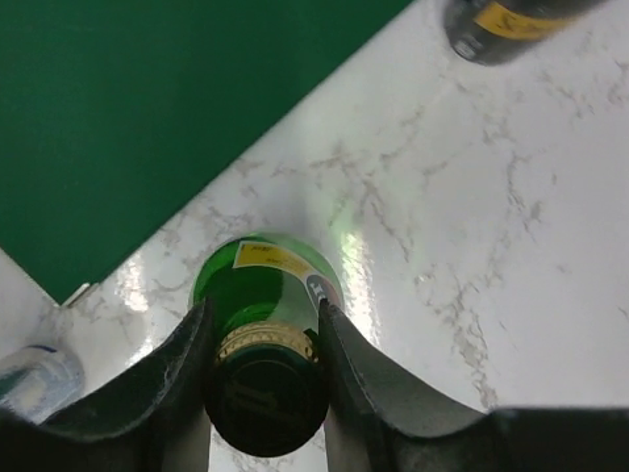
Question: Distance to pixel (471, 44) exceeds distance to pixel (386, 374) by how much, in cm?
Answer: 19.5cm.

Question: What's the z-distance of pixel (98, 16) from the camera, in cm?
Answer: 27.9cm.

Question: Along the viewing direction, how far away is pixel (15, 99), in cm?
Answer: 28.2cm.

